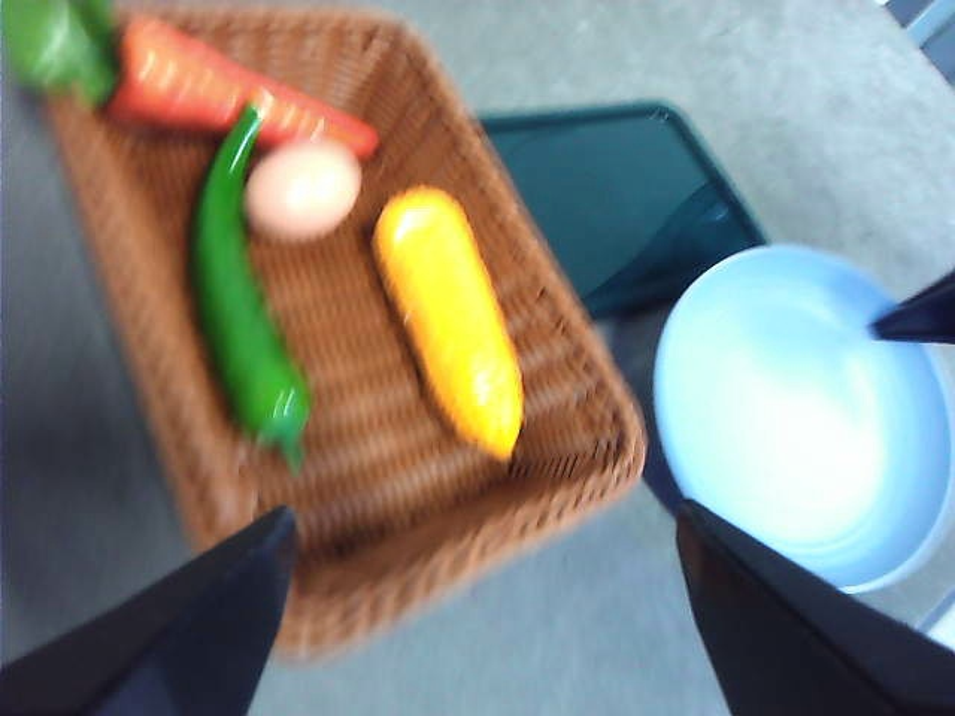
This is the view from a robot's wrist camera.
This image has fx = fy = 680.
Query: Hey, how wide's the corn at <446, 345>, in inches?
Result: 1.9 inches
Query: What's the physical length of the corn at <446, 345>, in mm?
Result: 142 millimeters
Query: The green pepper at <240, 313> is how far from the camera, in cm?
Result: 29.0 centimeters
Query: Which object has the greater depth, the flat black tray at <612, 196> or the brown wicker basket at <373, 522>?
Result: The flat black tray
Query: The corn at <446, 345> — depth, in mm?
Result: 317 millimeters
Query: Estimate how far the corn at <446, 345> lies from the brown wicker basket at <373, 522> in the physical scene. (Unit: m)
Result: 0.087 meters
